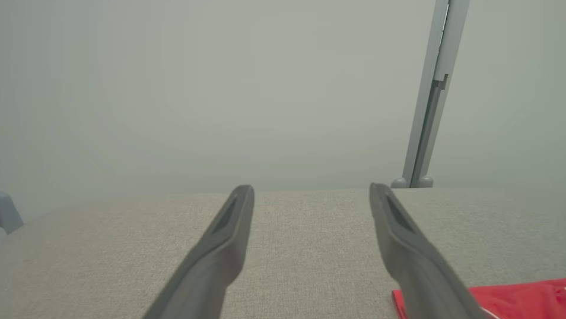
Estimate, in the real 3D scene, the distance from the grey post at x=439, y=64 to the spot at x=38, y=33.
They're about 0.819 metres apart.

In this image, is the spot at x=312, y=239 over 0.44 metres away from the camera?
nope

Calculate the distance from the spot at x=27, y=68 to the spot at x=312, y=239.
About 0.658 metres, straight-line.

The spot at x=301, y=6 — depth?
Its depth is about 0.581 metres.

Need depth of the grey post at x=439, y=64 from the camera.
Depth: 0.635 metres.

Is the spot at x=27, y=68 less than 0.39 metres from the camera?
nope

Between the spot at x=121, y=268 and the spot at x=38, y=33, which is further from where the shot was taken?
The spot at x=38, y=33, it's more distant.

